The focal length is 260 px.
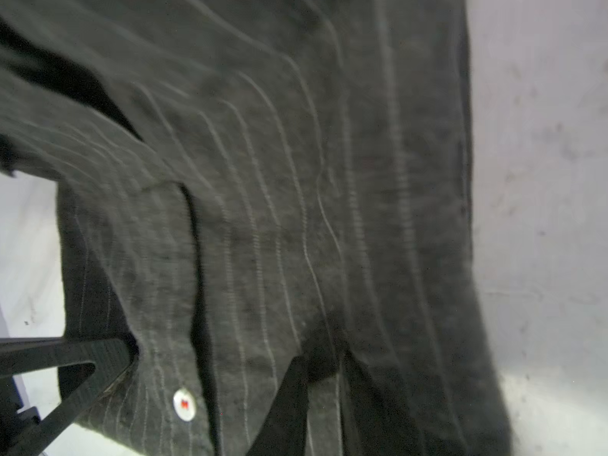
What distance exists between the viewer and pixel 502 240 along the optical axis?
0.08m

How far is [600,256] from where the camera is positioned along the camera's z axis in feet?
0.21

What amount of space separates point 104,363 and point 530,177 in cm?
20.5

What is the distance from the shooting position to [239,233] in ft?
0.34

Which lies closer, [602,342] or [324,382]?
[602,342]

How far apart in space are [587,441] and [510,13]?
12.1cm

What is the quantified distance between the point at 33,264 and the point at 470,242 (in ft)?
1.44

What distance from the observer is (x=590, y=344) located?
7.0cm

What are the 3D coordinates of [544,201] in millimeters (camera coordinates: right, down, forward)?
(69, -7, 69)

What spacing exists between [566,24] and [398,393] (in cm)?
11.2

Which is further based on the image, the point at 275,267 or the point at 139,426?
the point at 139,426

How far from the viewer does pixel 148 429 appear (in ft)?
0.52

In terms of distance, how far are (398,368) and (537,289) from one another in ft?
0.16

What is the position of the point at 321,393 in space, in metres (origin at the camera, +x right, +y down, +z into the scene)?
(0.007, 0.061, 0.103)

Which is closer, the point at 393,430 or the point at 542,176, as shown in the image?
the point at 542,176

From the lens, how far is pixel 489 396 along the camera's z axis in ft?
0.28

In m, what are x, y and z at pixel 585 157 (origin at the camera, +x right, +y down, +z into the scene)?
(0.075, -0.018, 0.063)

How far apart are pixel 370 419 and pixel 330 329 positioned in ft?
0.12

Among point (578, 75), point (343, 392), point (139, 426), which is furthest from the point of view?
point (139, 426)

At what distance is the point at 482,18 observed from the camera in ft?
0.22

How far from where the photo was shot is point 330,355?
0.331ft

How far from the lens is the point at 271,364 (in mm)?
114

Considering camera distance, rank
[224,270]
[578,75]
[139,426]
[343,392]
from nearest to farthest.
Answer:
[578,75] < [343,392] < [224,270] < [139,426]
